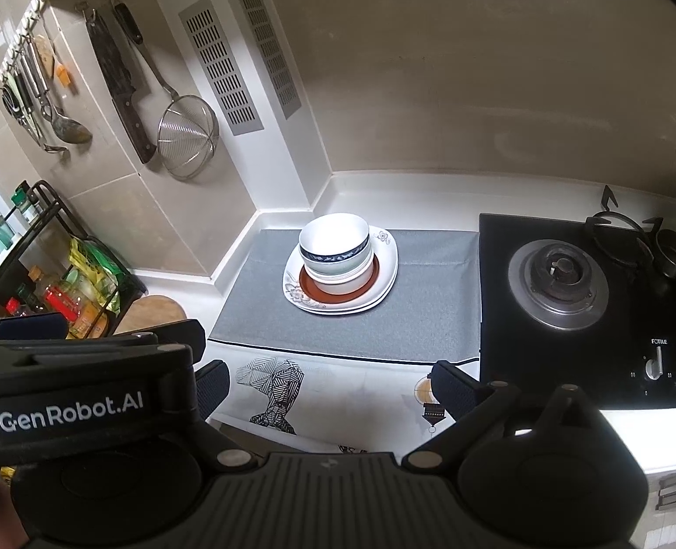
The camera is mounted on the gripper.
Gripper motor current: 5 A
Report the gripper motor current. The gripper motor current is 5 A.
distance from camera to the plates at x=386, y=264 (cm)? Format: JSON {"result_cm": 57.5}
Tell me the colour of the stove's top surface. The stove's top surface is black.
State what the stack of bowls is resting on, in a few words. On the plates
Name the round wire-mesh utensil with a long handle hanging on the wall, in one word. Strainer
